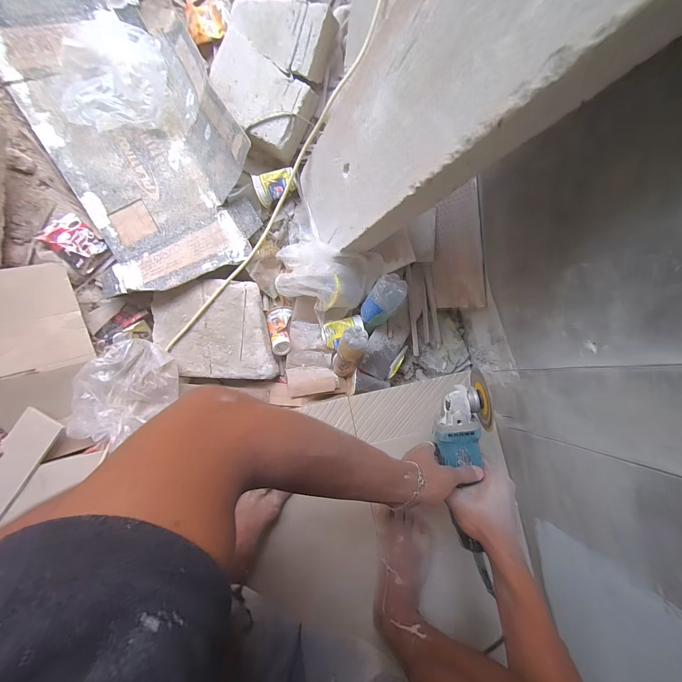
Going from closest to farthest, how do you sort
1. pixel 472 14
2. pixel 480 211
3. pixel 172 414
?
pixel 172 414 < pixel 472 14 < pixel 480 211

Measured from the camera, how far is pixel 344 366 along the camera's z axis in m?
0.628

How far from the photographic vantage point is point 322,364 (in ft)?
2.149

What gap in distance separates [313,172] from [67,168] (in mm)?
505

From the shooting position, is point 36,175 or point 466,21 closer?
point 466,21

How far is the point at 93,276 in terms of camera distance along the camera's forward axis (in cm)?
62.3

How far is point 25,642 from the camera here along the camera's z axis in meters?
0.099

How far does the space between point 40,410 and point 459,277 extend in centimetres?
89.2

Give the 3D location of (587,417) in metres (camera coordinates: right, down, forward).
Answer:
(0.337, 0.104, 0.396)

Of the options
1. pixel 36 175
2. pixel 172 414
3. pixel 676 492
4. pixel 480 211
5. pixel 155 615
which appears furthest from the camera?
pixel 36 175

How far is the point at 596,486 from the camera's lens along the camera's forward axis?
1.324ft

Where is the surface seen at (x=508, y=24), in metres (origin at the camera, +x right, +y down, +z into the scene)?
(0.138, -0.261, 0.240)

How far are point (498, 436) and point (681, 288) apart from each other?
0.424m

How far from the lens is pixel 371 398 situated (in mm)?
605

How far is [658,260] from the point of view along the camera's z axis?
0.278 metres

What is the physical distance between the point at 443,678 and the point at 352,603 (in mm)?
281

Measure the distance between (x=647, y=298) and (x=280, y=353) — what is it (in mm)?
552

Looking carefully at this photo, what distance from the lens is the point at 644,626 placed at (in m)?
0.372

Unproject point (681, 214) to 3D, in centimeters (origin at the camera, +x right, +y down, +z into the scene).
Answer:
(29.7, -11.0, 25.3)

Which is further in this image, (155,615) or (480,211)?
(480,211)

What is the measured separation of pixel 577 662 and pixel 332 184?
90.0 cm

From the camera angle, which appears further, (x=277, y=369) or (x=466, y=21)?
(x=277, y=369)

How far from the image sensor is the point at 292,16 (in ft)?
1.736
